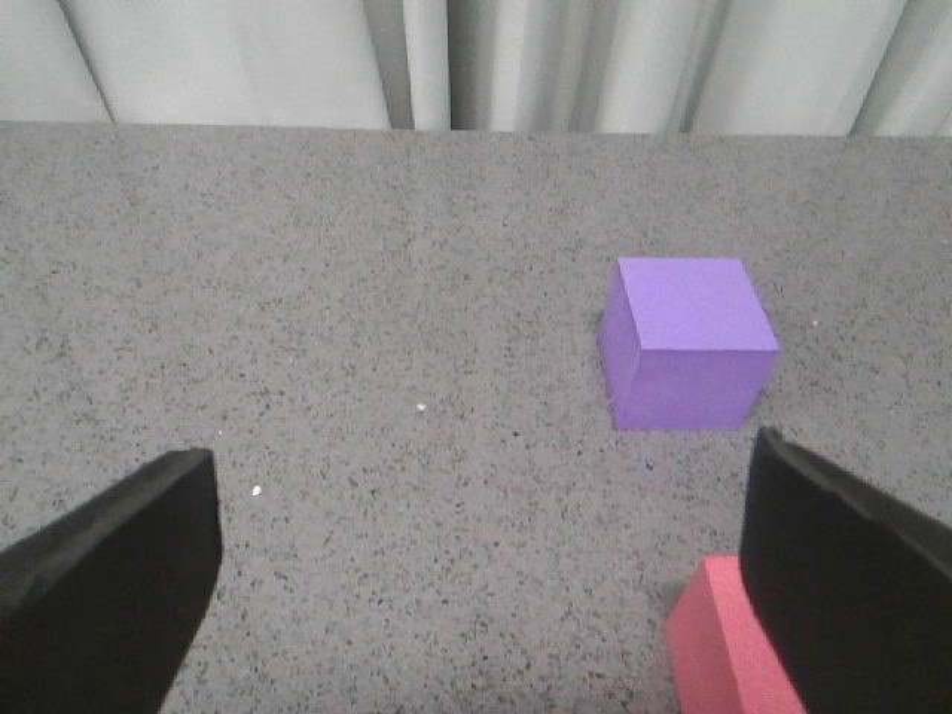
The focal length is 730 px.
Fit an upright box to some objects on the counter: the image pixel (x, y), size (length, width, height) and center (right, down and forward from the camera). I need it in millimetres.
- purple cube: [692, 342], [63, 61, 61], [96, -4, 354] mm

